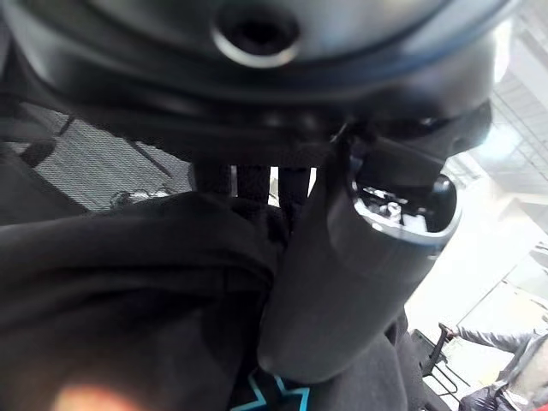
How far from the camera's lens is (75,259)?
7.7cm

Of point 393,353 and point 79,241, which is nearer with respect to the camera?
point 79,241

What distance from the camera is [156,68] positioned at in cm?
4.7

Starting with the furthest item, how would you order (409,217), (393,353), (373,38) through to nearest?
(393,353) > (409,217) > (373,38)

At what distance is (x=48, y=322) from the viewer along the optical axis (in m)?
0.072

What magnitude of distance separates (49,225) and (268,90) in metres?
0.080

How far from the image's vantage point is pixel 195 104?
0.054 meters

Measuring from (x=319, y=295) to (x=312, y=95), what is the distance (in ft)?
0.170

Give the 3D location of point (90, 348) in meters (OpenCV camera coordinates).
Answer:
(-0.056, 0.038, 0.074)

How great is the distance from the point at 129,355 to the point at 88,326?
0.015m

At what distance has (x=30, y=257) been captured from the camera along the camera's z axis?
7.2cm

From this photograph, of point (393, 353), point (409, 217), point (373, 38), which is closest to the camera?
point (373, 38)

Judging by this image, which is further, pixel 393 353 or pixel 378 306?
pixel 393 353

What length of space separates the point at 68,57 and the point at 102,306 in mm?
67

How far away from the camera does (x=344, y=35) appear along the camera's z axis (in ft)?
0.139

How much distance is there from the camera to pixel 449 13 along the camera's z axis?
0.129ft

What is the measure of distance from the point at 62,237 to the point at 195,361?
5.6 centimetres

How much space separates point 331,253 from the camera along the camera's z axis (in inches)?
2.65

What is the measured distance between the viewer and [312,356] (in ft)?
0.273

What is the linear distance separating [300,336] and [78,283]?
0.068 m

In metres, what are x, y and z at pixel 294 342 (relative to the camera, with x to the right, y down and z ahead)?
(0.002, 0.040, 0.082)

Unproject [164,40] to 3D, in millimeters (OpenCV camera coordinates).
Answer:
(-20, -29, 43)
